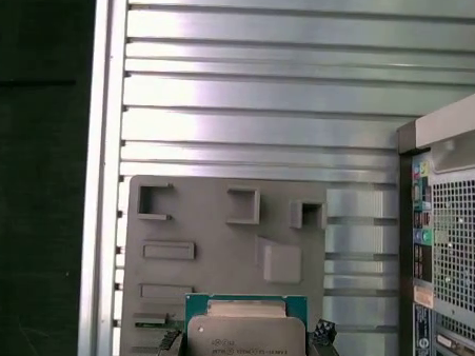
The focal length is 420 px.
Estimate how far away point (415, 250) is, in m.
0.443
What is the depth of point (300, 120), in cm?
47.5
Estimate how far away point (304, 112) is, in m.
0.475
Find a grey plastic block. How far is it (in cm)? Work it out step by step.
Pixel: (229, 238)
Opposite edges: (125, 270), (323, 276)
Size in pixels = sqrt((323 - 125)^2 + (276 - 270)^2) = 198 px
True size ≈ 21.6 cm
Distance = focal length * true size / size in pixels = 420 * 21.6 / 198 = 45.8 cm
